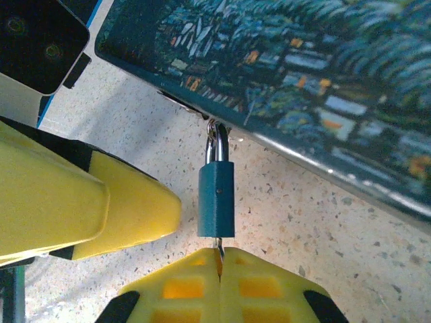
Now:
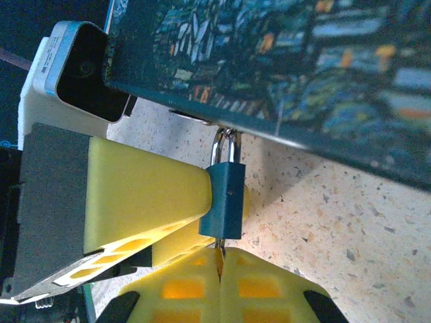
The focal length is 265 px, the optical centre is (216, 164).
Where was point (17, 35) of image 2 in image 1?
out of view
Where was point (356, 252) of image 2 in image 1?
[307, 269]
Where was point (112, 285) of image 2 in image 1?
[51, 269]
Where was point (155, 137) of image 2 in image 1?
[132, 126]
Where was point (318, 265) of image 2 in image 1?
hidden
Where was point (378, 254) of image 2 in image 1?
[325, 273]
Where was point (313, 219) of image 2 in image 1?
[274, 234]
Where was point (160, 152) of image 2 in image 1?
[135, 142]
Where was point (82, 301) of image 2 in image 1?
[11, 282]
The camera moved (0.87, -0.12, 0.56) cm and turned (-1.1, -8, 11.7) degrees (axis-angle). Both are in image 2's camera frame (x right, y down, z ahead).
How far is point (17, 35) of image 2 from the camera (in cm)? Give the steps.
Match in image 1: out of view, so can't triangulate
Estimated depth ~ 48.6 cm
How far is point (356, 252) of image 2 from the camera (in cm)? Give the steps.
Match in image 1: (307, 269)
Lens distortion: small
Corrected for the turn = (307, 269) rotated by (1.1, 8, -11.7) degrees = (370, 244)
Parallax in x = 370 - 356 = 14 px
Pixels from centre = 370 - 216 = 154 px
Depth = (focal length * move right - pixels from centre * move ahead) / parallax = (265 * 0.87 - 154 * 0.56) / 14 = (230.55 - 86.24) / 14 = 144.31 / 14 = 10.3 cm
